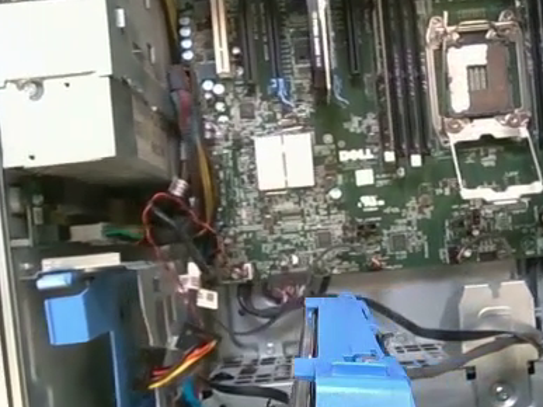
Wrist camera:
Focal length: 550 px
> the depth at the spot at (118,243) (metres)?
0.385 metres
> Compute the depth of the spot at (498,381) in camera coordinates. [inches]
13.5 inches
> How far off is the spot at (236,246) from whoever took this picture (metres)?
0.442 metres
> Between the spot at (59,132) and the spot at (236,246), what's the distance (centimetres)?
17.7 centimetres
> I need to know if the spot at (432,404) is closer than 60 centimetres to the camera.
yes
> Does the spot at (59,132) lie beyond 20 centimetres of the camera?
yes
